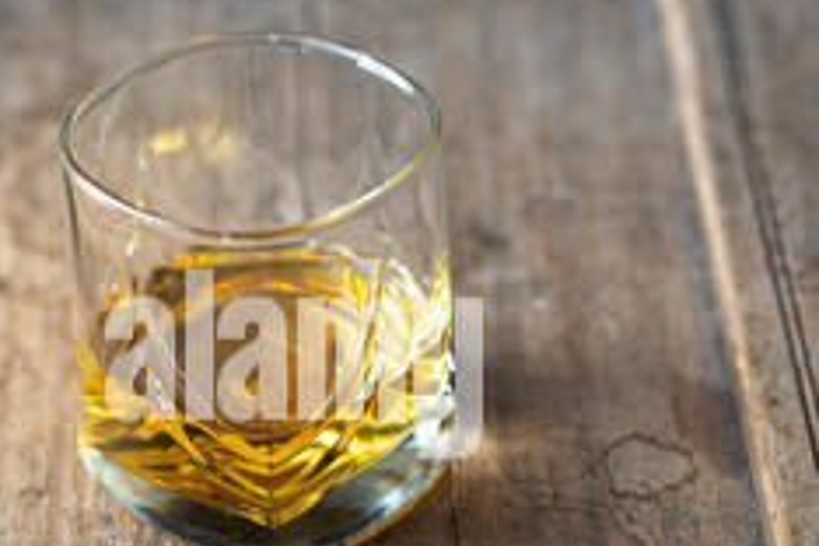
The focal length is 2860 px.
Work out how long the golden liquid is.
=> 0.083 metres
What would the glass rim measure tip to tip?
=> 0.083 metres
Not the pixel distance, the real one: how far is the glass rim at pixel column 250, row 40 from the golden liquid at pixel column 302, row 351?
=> 0.078 metres
